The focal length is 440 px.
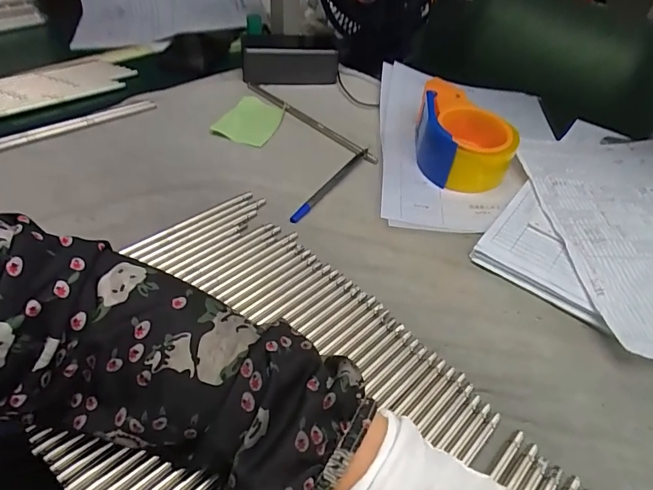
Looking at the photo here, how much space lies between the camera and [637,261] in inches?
15.66

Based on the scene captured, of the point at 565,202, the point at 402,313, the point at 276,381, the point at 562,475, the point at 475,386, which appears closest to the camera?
the point at 276,381

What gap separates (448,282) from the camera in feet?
1.248

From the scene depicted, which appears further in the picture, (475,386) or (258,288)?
(258,288)

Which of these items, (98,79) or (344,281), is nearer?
(344,281)

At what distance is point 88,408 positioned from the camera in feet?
0.764

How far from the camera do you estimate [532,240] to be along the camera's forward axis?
410 mm

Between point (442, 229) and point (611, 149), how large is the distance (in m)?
0.277

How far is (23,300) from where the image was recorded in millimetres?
203

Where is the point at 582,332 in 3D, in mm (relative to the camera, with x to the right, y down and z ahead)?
(205, 70, 356)

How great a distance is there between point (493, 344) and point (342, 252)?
145mm

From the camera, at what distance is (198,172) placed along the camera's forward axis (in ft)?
1.541

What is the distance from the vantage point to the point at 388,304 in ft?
1.171

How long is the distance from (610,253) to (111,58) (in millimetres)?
713

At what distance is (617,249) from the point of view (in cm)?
40.8

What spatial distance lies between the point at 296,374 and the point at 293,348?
19mm

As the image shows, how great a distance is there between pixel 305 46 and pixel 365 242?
1.265ft

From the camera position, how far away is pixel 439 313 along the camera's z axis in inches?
14.07

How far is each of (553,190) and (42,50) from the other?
77.4 cm

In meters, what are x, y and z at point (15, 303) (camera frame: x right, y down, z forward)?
(-0.141, 0.026, 0.202)

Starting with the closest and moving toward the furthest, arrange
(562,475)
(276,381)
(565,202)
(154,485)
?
(276,381) < (154,485) < (562,475) < (565,202)

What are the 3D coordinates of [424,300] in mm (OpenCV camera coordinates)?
(81, 45, 365)
